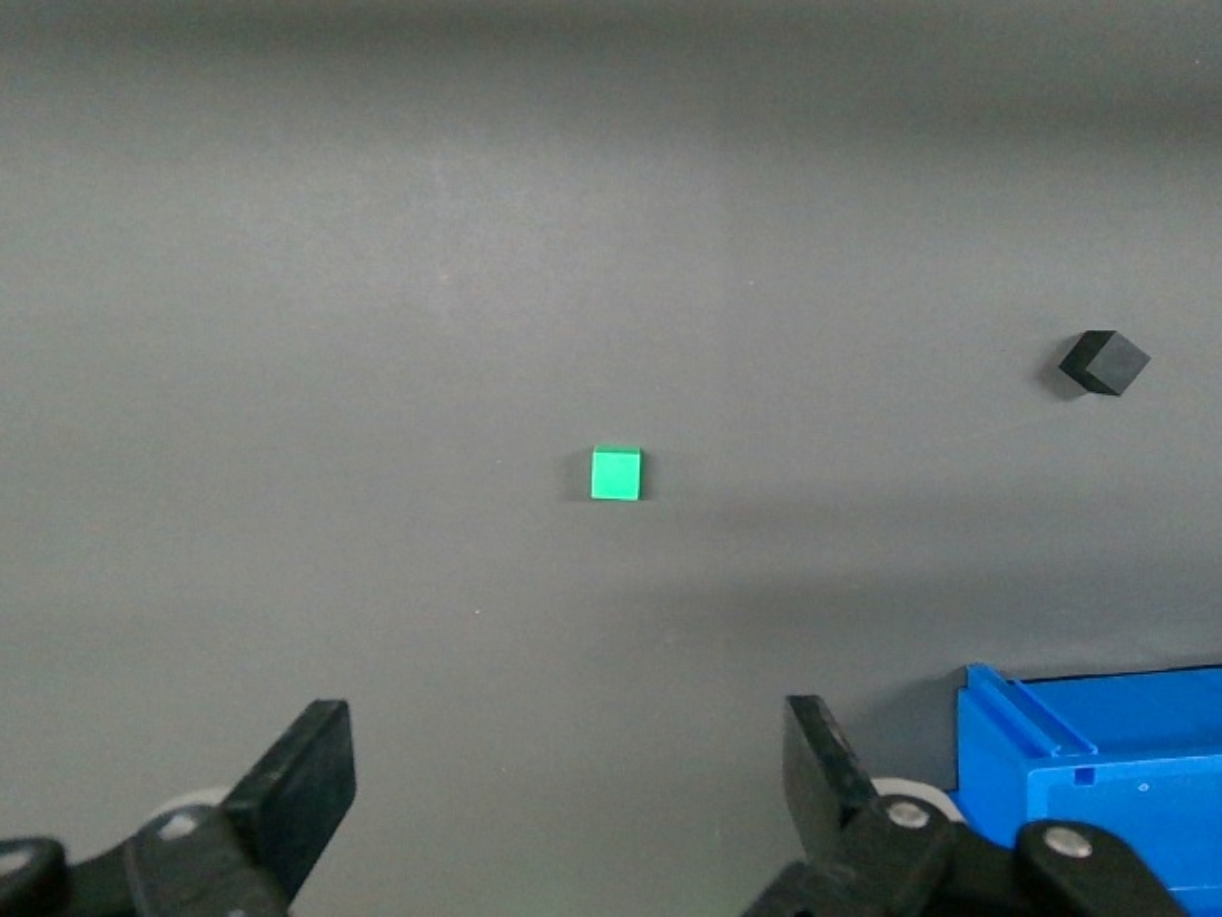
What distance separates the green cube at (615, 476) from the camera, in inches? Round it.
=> About 22 inches from the camera.
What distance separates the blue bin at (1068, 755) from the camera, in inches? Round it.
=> About 18 inches from the camera.
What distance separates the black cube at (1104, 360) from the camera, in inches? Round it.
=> About 22 inches from the camera.
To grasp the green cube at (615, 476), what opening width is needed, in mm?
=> Probably around 39 millimeters.
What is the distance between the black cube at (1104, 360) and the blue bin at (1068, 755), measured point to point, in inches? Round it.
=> They're about 11 inches apart.
